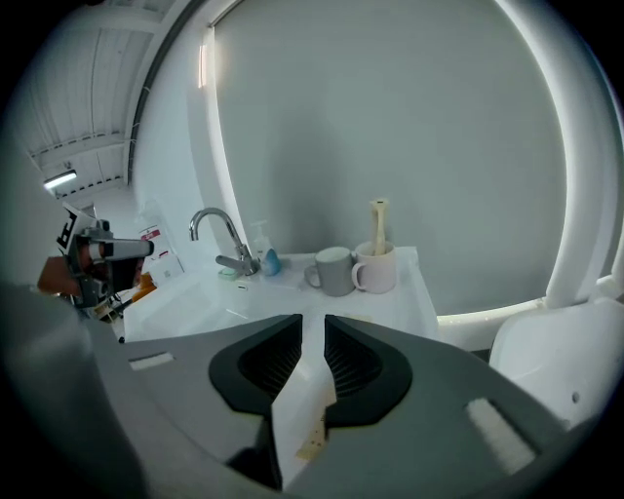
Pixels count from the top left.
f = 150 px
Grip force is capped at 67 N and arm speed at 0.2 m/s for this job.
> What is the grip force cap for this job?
67 N
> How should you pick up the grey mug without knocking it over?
Grip it gently and lift straight up.
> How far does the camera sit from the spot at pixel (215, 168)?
609 mm
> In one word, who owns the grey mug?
Unknown
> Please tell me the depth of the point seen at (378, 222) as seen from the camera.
295 mm
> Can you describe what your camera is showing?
A gripper points toward a white sink area with a curved metal faucet, a pump bottle and two mugs, in front of a plain grey panel.
